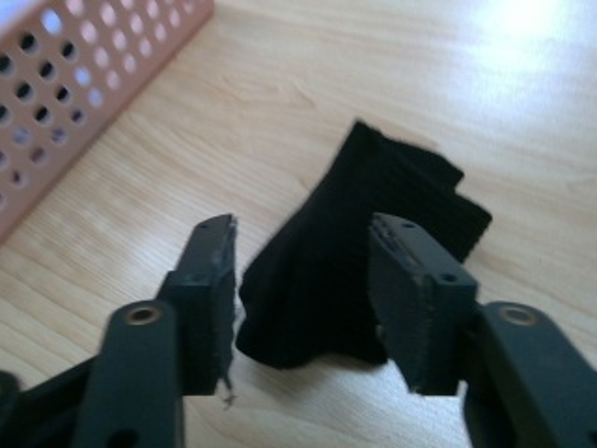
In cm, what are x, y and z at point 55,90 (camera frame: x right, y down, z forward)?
(-12.0, -6.6, 19.0)

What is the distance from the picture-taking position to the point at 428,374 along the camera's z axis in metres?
0.075

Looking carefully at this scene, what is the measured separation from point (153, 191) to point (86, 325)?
0.247ft

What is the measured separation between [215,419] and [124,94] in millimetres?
186

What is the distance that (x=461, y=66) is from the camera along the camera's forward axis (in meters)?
0.248

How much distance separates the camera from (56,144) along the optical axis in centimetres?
20.5

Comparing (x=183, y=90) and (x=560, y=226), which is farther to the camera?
(x=183, y=90)

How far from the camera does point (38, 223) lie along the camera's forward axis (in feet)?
0.673

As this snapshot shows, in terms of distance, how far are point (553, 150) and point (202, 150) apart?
0.185 m

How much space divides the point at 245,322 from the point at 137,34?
0.174m

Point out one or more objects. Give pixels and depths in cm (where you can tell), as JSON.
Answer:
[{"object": "pale wood-grain bench", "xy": [527, 112], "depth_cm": 23.0}, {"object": "sock", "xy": [359, 252]}, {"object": "pink perforated plastic basket", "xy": [13, 120], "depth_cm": 17.6}]

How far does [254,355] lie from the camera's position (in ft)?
0.521

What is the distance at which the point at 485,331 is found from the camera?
0.068m

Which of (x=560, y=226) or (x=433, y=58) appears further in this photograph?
(x=433, y=58)

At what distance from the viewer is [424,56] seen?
0.253 m

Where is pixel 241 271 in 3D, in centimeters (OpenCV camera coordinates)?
(-2.7, 2.3, 19.1)

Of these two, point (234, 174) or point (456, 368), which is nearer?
point (456, 368)

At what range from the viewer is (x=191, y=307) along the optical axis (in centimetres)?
7.1
